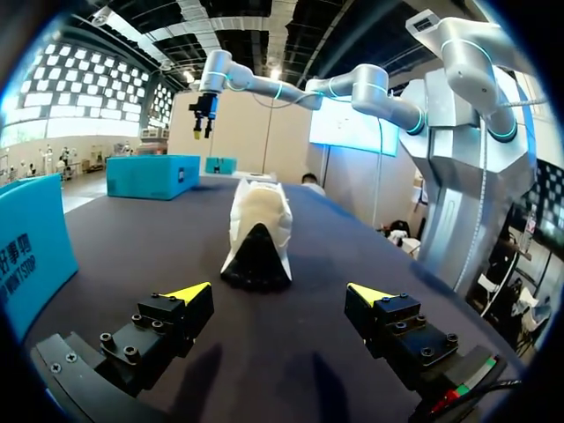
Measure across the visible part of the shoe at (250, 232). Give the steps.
Actual span ≈ 7.6 cm
Opposite edges: (229, 232), (290, 233)
Span in pixels = √((290 - 229)² + (233 - 232)²) = 61 px
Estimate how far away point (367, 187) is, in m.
2.413
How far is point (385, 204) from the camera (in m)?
2.477
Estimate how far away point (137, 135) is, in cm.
456.5
